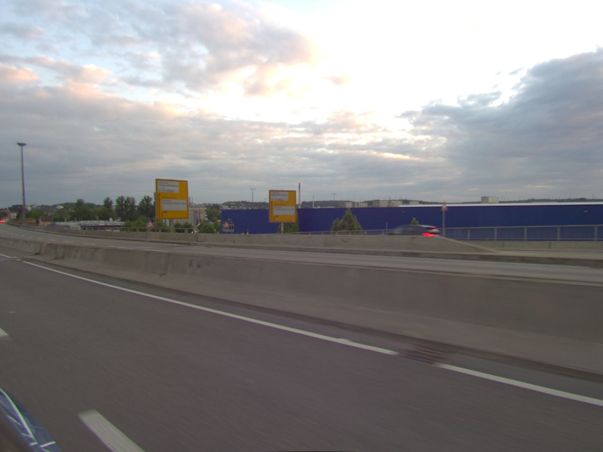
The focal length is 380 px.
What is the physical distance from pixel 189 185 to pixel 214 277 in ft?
93.4

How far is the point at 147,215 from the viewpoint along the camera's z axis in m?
41.8

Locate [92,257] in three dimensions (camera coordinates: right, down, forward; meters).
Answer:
(-8.12, 1.19, 14.96)

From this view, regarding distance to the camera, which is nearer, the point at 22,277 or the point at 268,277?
the point at 268,277

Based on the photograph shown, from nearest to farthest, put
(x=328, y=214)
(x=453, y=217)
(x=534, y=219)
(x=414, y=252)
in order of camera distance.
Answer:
(x=414, y=252), (x=534, y=219), (x=453, y=217), (x=328, y=214)

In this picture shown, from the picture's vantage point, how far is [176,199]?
34.8 metres

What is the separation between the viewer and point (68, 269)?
1442 cm

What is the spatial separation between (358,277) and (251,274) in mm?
2785

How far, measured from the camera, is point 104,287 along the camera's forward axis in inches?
401

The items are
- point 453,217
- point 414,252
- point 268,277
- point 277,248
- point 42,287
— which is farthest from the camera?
point 453,217

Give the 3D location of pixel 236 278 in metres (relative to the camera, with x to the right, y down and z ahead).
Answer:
(-1.43, 1.14, 8.39)

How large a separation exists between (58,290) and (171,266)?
2.73 meters

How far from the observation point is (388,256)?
51.5 ft

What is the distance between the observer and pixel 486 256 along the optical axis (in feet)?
42.6

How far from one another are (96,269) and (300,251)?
927 centimetres

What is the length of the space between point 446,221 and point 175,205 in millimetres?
39255

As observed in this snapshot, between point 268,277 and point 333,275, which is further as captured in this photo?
point 268,277

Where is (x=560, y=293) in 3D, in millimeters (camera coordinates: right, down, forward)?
(3028, 763, 4291)

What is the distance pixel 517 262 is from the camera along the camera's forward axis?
12284 mm

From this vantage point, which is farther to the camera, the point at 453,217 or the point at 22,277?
the point at 453,217

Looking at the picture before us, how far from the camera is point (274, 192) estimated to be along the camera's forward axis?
42.1 metres

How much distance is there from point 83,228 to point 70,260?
36.1 metres

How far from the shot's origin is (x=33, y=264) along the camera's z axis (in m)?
16.7
